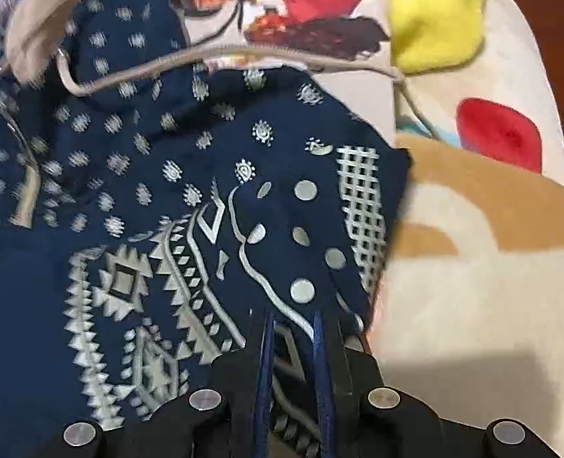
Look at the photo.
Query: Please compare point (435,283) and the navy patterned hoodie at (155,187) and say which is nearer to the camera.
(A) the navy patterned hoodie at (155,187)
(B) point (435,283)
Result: B
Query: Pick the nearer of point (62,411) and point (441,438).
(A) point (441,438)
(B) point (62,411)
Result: A
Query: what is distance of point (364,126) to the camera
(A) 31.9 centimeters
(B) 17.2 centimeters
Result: B
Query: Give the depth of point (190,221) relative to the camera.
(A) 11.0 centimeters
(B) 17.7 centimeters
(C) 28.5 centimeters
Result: B
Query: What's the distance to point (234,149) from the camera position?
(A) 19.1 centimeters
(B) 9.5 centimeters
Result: A
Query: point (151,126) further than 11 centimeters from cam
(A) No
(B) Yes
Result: B
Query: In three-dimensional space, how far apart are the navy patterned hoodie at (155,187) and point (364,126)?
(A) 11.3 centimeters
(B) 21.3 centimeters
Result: A
